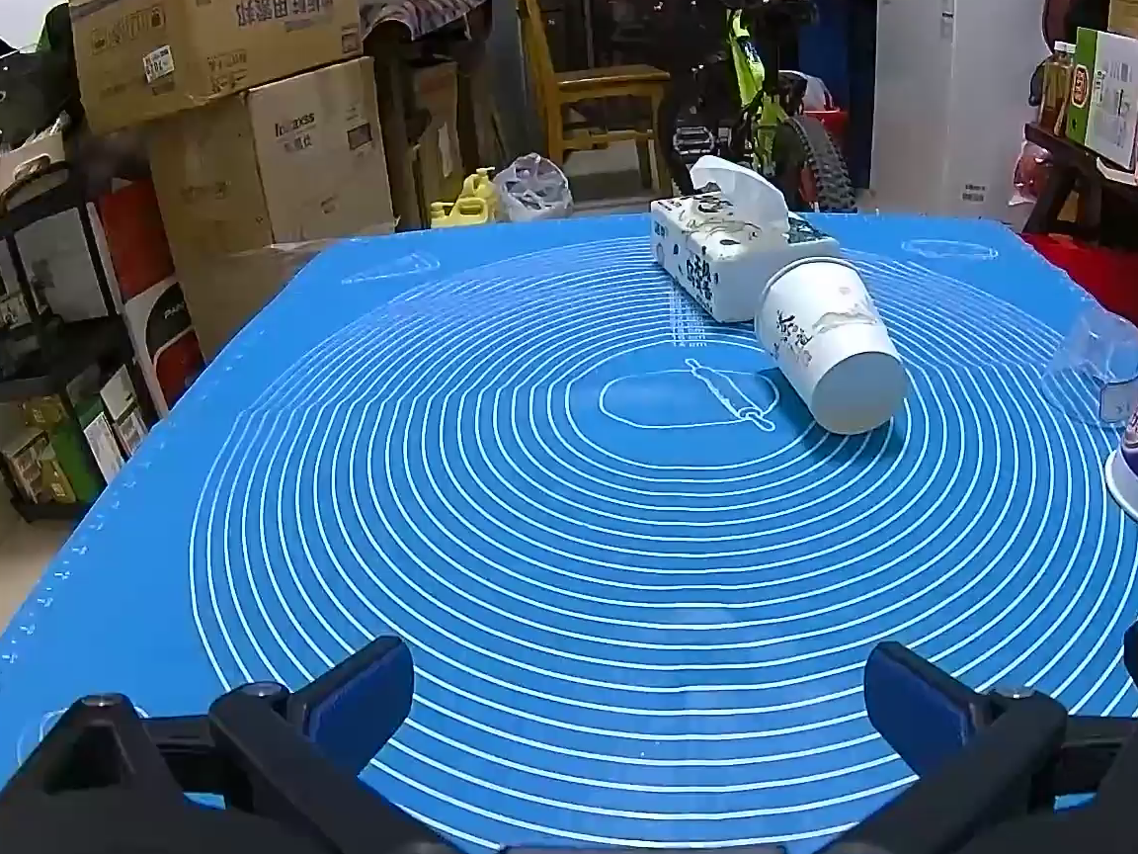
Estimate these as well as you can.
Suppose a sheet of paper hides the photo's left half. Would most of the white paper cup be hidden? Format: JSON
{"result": "no"}
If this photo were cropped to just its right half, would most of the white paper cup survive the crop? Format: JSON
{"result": "yes"}
